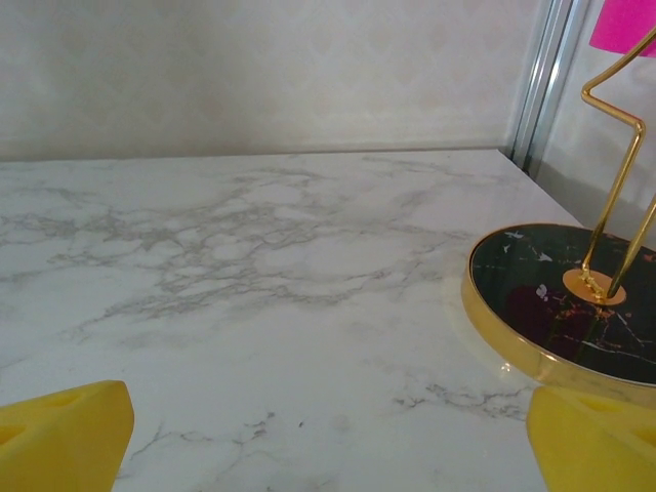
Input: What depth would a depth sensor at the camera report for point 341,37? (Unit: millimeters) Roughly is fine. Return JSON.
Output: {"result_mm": 424}
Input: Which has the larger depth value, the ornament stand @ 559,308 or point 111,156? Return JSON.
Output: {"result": "point 111,156"}
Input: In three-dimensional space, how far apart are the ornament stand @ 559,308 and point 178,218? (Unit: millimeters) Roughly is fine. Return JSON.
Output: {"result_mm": 302}
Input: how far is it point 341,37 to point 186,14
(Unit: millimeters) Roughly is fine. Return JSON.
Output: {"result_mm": 158}
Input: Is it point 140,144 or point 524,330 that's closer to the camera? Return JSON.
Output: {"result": "point 524,330"}
